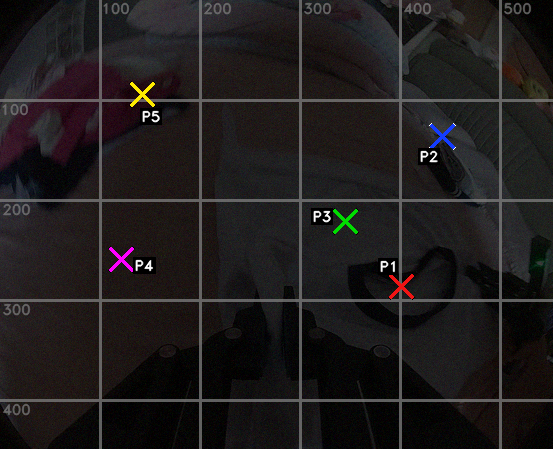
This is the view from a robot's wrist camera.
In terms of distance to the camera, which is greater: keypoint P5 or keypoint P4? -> Keypoint P5.
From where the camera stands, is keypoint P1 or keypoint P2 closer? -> Keypoint P1.
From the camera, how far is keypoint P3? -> Approx. 0.193 m.
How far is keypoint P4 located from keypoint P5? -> Approx. 0.201 m.
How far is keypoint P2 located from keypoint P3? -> Approx. 0.744 m.
